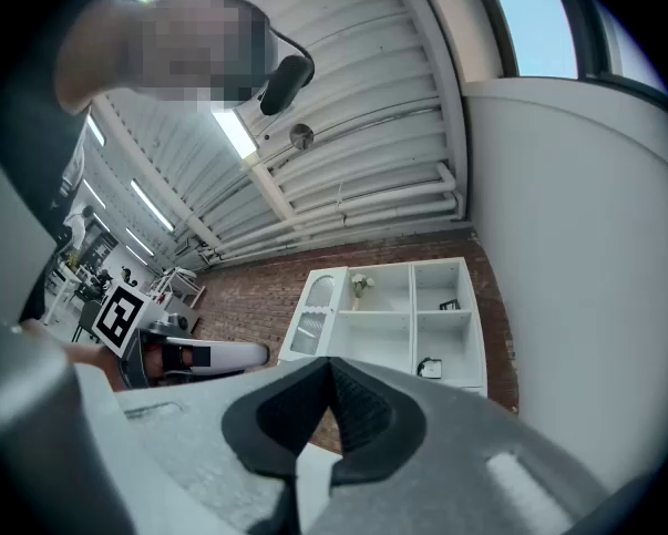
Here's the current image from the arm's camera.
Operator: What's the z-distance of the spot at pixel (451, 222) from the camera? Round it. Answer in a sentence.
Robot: The spot at pixel (451, 222) is at a depth of 146 centimetres.
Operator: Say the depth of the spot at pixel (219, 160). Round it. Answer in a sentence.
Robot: The spot at pixel (219, 160) appears at a camera distance of 178 centimetres.
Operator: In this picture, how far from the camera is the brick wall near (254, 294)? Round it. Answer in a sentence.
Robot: The brick wall near (254, 294) sits 202 centimetres from the camera.
